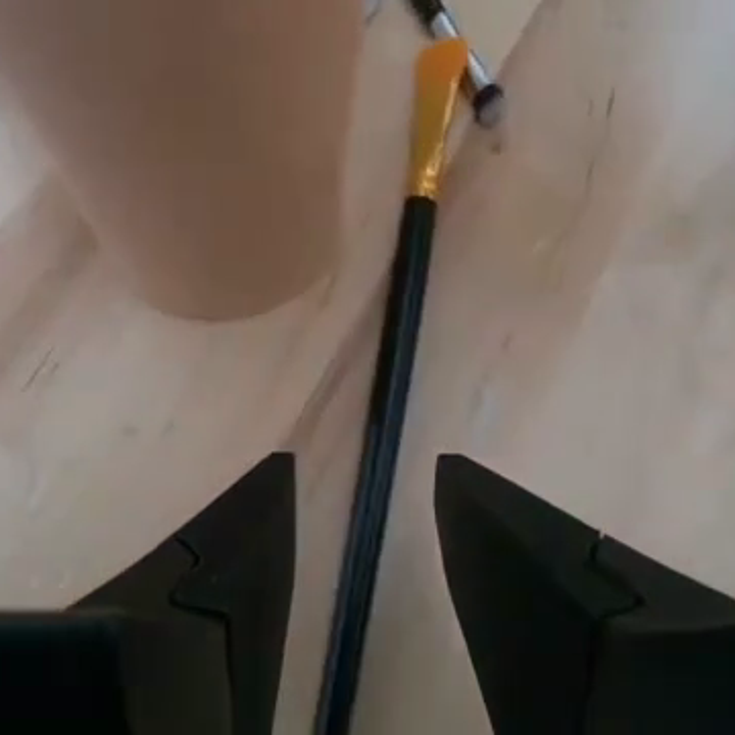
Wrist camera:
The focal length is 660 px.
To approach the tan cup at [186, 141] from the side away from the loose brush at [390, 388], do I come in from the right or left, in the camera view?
Left.
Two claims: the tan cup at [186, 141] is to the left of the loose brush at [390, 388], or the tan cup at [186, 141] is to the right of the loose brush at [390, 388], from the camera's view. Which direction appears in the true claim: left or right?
Left.
